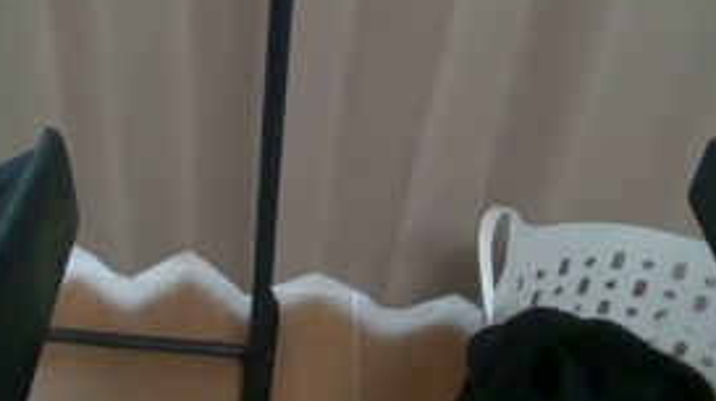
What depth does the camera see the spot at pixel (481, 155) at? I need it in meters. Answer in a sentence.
From the viewpoint of this photo, the spot at pixel (481, 155) is 1.224 m away.
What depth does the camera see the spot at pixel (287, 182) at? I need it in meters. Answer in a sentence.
From the viewpoint of this photo, the spot at pixel (287, 182) is 1.229 m away.
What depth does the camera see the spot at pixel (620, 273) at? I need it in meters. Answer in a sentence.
From the viewpoint of this photo, the spot at pixel (620, 273) is 1.062 m away.
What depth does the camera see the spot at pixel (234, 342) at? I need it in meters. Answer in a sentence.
From the viewpoint of this photo, the spot at pixel (234, 342) is 1.246 m away.
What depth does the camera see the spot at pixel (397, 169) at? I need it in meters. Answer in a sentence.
From the viewpoint of this photo, the spot at pixel (397, 169) is 1.209 m away.
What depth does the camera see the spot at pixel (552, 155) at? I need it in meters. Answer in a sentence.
From the viewpoint of this photo, the spot at pixel (552, 155) is 1.197 m away.
